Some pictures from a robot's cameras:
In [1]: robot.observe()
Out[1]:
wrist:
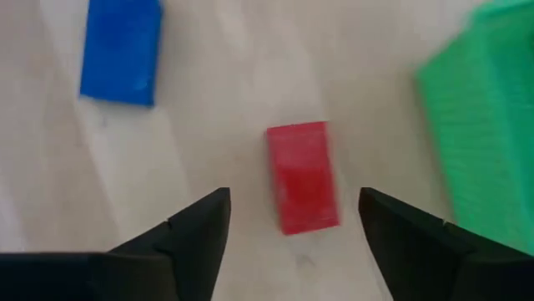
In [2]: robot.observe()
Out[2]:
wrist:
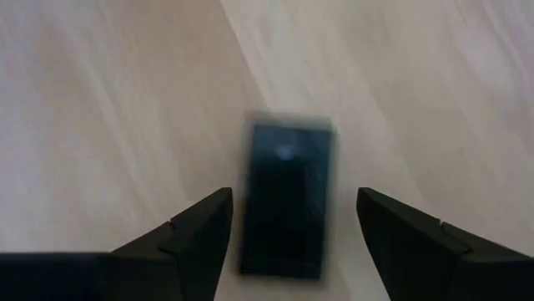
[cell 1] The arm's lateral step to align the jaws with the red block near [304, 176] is 0.9 centimeters to the right.
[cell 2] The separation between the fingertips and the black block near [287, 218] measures 1.3 centimeters.
